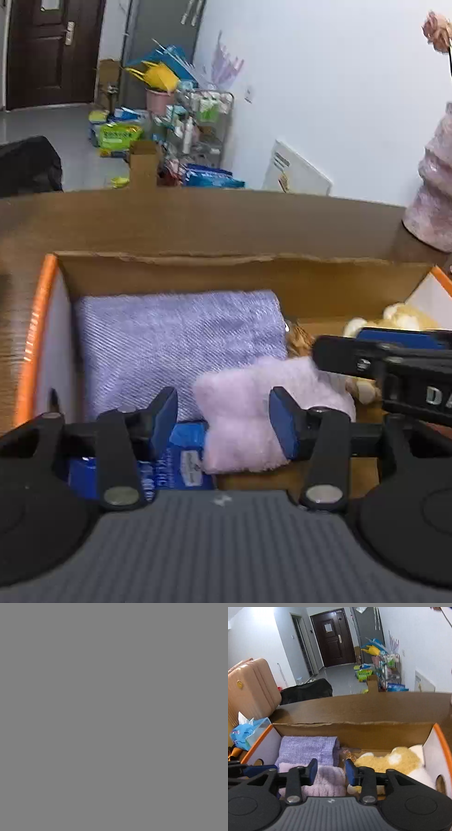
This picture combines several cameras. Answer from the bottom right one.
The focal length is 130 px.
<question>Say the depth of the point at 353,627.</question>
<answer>336.5 cm.</answer>
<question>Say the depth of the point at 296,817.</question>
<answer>3.8 cm.</answer>
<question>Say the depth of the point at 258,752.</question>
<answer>20.5 cm.</answer>
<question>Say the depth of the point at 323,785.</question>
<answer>14.9 cm.</answer>
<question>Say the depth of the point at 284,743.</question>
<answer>24.5 cm.</answer>
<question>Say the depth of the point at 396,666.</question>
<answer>155.0 cm.</answer>
